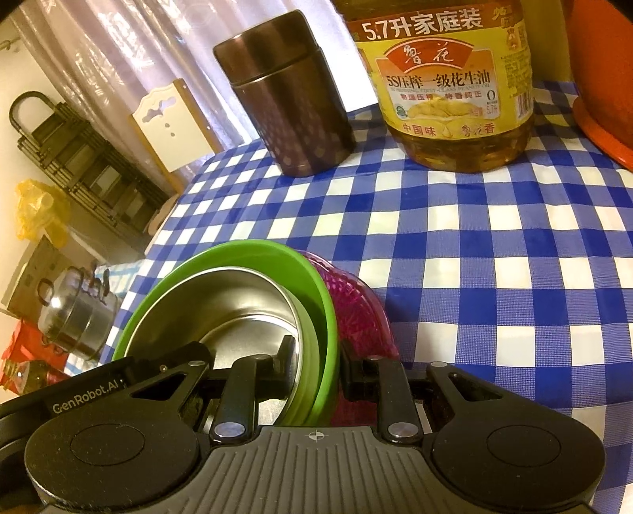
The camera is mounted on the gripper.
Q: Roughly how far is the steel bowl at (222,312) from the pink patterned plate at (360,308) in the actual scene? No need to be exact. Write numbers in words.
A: Seventy-nine millimetres
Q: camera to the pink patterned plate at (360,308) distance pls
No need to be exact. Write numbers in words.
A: One hundred fifty-one millimetres
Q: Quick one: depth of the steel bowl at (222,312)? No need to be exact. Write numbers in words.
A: One hundred sixty-six millimetres
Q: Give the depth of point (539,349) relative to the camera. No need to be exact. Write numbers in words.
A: One hundred forty-one millimetres
